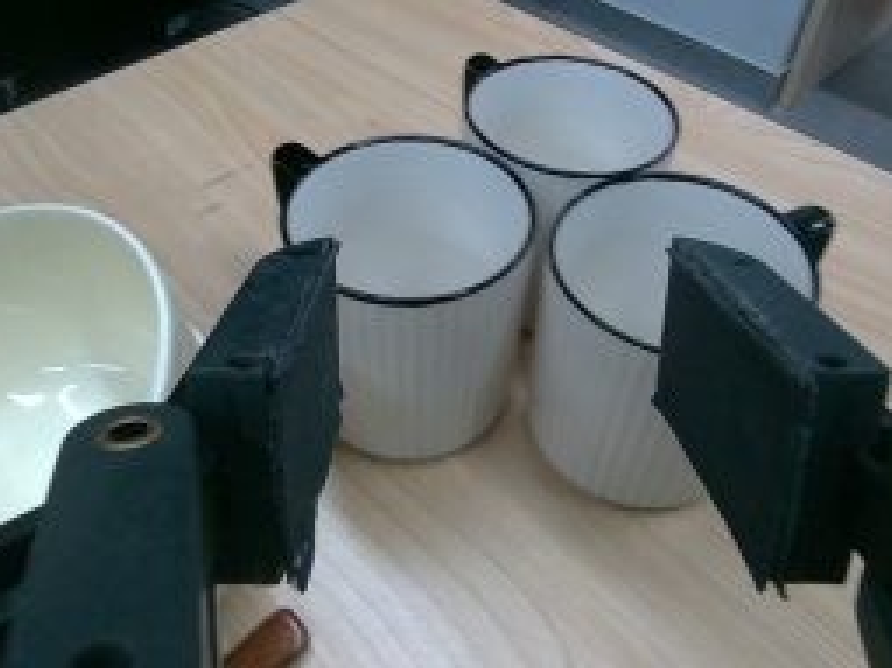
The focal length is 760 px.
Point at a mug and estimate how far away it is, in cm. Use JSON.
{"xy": [421, 204], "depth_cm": 29.7}
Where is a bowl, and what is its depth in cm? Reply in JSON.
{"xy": [12, 330], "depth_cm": 23.8}
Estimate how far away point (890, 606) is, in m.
0.065
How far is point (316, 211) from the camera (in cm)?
27.7
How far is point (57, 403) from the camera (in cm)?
24.1
